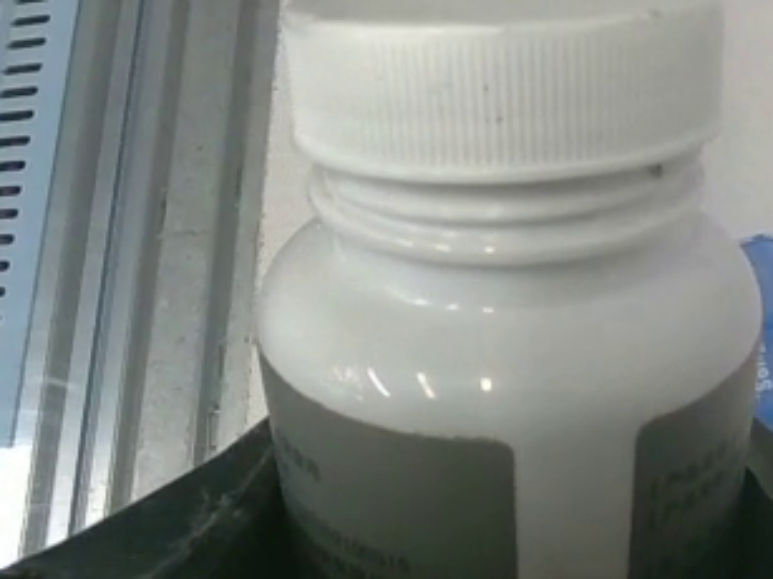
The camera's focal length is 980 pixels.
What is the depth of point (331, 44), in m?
0.08
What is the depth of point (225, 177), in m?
0.38
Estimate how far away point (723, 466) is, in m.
0.10
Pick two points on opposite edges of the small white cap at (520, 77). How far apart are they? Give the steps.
Physical span ≈ 3.8 cm
Edges: (291, 84), (719, 72)
Span in pixels = sqrt((719 - 291)^2 + (84 - 72)^2) = 428 px
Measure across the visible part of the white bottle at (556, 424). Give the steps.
Physical span ≈ 4.8 cm
Edges: (273, 424), (749, 424)
Span in pixels = 749 - 273 = 476 px
